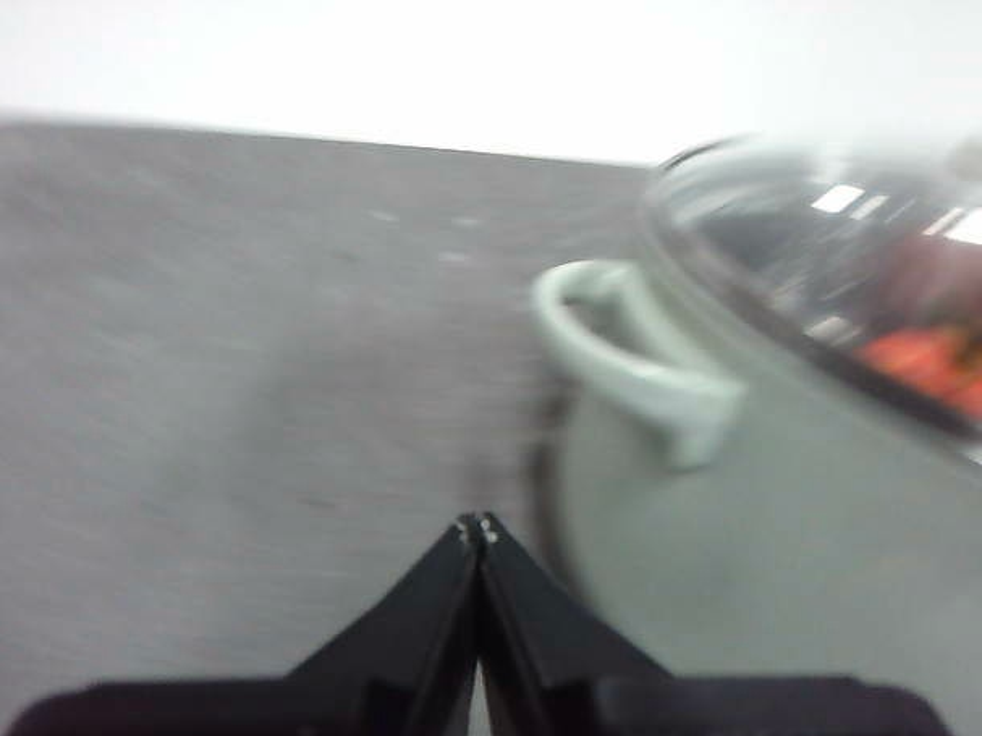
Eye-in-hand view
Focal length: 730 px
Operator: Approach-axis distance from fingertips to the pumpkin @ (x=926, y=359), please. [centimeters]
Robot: 13 cm
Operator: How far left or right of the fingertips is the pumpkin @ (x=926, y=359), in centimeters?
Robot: 15 cm to the right
